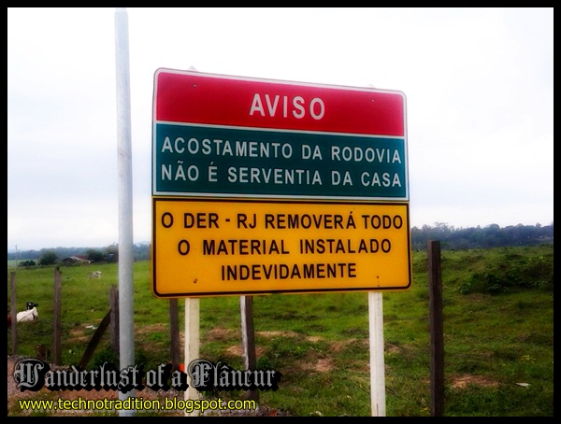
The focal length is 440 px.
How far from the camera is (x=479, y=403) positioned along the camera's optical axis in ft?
21.2

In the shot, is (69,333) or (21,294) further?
(21,294)

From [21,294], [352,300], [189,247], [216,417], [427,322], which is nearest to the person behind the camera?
[189,247]

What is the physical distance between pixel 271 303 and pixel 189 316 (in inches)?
489

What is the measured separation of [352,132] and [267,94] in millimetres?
760

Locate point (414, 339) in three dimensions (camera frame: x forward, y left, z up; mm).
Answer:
(10570, -3197, -3041)

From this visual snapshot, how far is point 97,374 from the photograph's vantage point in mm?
5863

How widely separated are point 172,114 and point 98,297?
684 inches

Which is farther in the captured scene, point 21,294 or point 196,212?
point 21,294

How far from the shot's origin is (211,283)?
3234mm

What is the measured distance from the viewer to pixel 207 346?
33.4 ft

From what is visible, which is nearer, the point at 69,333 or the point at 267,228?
the point at 267,228

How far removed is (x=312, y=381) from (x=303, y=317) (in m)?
5.97

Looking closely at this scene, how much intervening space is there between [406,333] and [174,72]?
966 centimetres

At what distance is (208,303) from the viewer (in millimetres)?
15531

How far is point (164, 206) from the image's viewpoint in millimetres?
3186

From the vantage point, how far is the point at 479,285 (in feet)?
47.4

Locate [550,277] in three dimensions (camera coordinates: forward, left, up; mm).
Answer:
(14062, -8552, -2090)

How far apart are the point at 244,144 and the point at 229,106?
312 mm

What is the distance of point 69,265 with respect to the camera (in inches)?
1085

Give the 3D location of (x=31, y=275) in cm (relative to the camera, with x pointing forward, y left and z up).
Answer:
(2470, 1388, -351)

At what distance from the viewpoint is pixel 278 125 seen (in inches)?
138

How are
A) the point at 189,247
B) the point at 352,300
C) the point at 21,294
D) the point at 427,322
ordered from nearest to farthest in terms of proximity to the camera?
the point at 189,247, the point at 427,322, the point at 352,300, the point at 21,294
